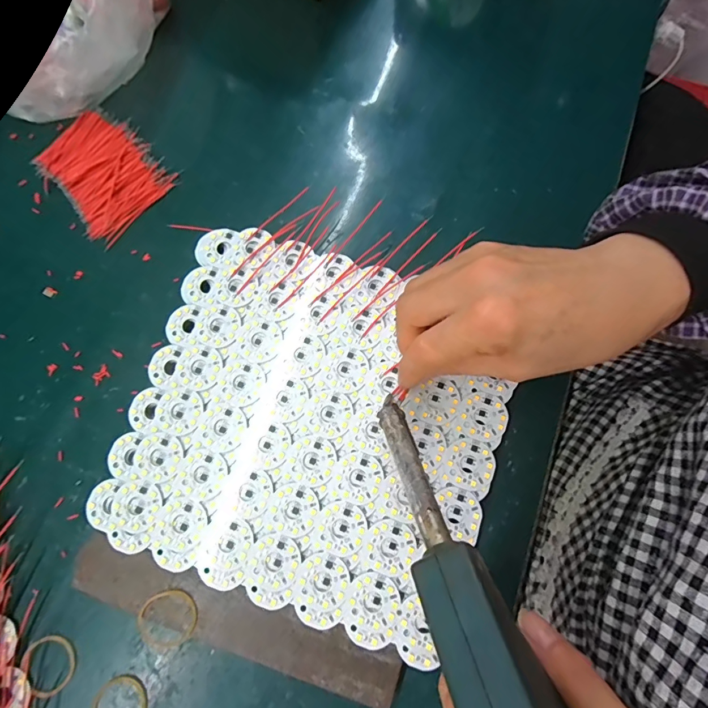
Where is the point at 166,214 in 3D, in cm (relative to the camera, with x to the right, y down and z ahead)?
(-14.5, -10.8, 32.7)

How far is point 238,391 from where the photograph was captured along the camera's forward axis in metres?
0.277

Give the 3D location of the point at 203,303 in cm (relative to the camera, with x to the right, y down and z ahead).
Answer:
(-10.5, -3.5, 29.4)

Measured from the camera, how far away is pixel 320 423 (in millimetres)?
270

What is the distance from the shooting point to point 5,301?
0.314m

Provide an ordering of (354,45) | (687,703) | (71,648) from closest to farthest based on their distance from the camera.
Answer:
(687,703) → (71,648) → (354,45)

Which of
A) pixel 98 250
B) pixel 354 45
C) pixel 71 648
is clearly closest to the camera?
pixel 71 648

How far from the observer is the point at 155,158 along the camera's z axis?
13.19 inches

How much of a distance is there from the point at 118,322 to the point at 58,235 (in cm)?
8.8

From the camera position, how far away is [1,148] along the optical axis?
0.344m

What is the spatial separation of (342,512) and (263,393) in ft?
0.297

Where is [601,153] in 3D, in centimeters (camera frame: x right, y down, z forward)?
(19.1, -15.5, 32.6)

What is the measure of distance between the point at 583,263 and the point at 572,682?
7.32 inches

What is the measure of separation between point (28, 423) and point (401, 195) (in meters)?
0.316

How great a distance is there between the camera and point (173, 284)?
314 mm

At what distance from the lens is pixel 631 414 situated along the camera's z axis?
324 mm

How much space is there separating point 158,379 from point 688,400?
384 millimetres

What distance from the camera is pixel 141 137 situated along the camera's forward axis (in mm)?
337

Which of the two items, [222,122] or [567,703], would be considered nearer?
[567,703]

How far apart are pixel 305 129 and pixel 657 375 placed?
356mm

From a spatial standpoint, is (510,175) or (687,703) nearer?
(687,703)

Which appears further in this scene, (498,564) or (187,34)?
(187,34)

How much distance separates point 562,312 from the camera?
7.57 inches
